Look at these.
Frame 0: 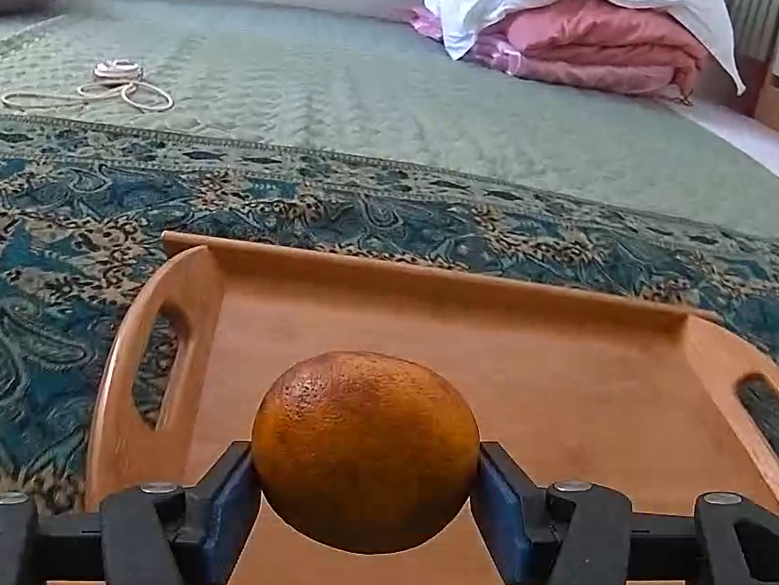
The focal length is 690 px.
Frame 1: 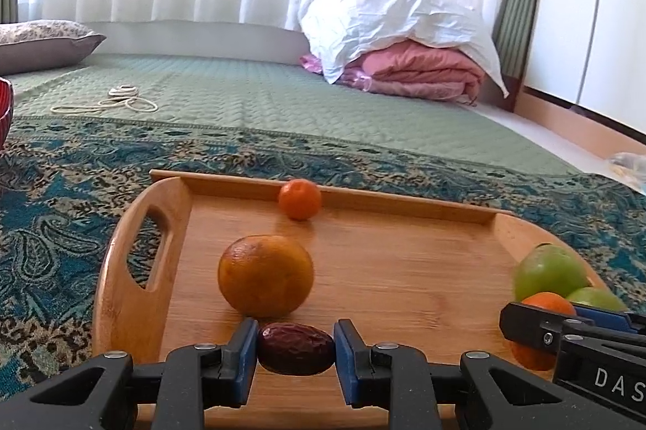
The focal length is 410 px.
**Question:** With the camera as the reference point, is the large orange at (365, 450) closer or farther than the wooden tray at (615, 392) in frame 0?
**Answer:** closer

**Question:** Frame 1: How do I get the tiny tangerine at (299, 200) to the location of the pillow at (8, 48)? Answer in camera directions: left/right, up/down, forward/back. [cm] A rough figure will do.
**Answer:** 85 cm to the left, 50 cm up and 56 cm forward

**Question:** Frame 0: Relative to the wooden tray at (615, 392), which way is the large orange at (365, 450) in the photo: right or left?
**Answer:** left

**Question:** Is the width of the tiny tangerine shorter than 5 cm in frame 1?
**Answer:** yes

